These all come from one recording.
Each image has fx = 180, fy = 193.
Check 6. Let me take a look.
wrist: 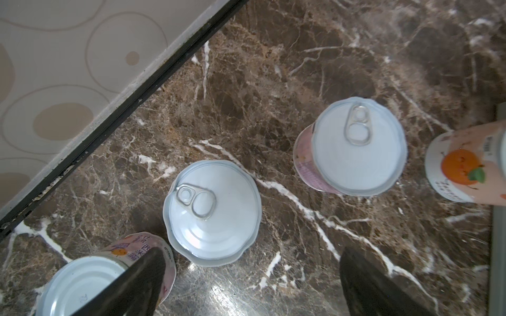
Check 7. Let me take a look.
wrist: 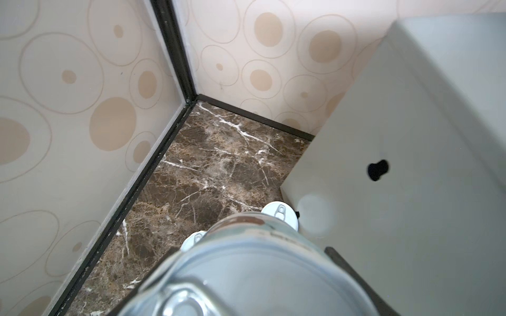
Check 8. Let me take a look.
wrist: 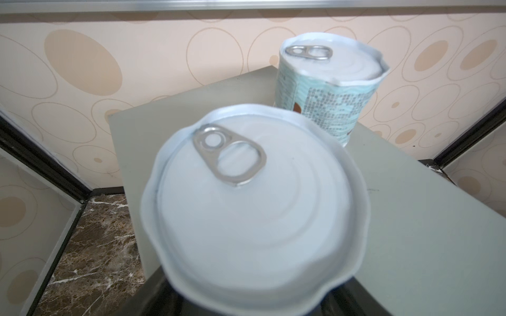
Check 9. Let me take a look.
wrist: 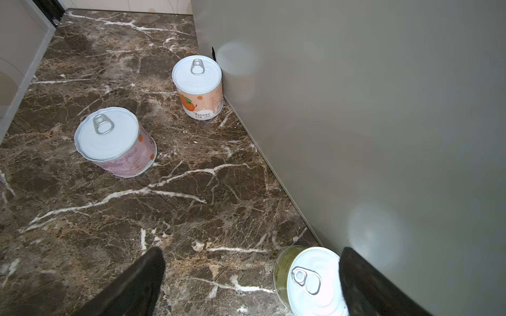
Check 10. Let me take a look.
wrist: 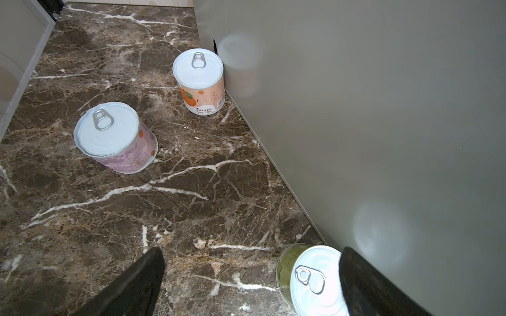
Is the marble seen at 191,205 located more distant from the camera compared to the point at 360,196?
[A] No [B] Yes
B
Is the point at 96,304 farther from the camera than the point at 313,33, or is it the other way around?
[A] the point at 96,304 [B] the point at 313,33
B
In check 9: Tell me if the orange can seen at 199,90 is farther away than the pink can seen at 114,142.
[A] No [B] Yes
B
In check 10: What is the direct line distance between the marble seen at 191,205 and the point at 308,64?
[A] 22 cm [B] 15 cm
A
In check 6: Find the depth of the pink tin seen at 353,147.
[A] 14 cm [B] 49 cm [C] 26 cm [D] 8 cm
A
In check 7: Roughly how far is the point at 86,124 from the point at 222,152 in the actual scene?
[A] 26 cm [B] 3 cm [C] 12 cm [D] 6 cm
A
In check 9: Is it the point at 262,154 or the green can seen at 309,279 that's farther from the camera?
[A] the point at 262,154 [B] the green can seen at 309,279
A
